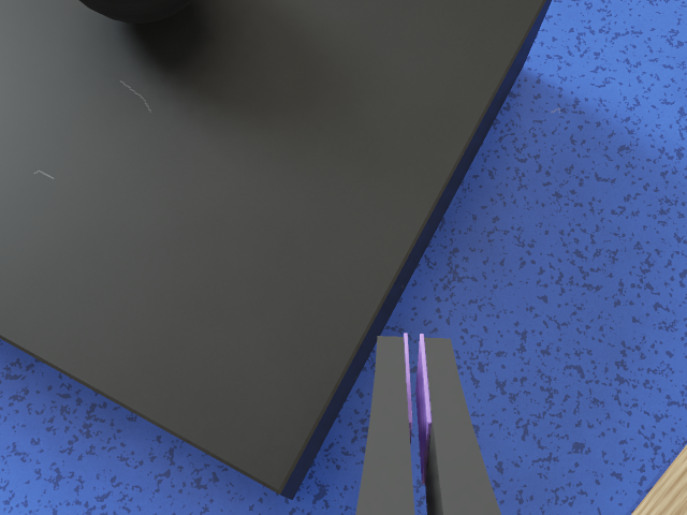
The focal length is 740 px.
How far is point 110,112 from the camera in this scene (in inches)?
8.20

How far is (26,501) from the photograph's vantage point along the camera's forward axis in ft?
0.78

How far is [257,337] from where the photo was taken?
18.8 centimetres

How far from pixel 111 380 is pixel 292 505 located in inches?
3.35

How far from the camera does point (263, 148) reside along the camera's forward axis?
206 mm

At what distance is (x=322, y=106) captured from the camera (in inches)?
8.28

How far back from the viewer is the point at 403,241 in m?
0.20

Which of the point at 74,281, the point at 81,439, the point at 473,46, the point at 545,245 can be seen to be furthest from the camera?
the point at 545,245

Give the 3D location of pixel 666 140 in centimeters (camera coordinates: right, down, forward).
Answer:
(12.8, -4.7, 28.6)

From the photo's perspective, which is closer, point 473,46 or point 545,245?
point 473,46

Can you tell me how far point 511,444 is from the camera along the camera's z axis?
24.6cm

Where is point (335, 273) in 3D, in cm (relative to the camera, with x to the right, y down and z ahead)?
(-0.2, 0.4, 19.4)

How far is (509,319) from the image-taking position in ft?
0.86

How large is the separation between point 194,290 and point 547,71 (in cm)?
18.1

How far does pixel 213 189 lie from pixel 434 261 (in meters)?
0.10

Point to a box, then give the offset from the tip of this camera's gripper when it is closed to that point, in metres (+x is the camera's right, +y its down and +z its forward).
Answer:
(201, 193), offset (-0.052, -0.039, 0.050)

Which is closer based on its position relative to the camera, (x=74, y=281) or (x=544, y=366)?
(x=74, y=281)

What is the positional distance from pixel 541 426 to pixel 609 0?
18.3 cm
